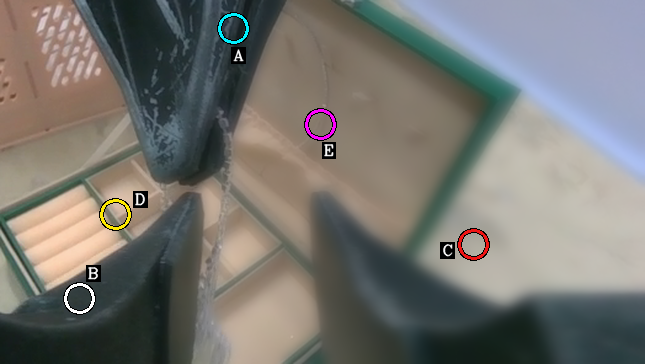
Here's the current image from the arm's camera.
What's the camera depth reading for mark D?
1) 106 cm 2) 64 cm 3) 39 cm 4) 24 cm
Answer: 3
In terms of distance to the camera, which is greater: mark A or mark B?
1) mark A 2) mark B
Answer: 1
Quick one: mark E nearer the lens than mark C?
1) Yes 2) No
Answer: 1
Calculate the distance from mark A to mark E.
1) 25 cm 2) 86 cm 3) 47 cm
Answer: 1
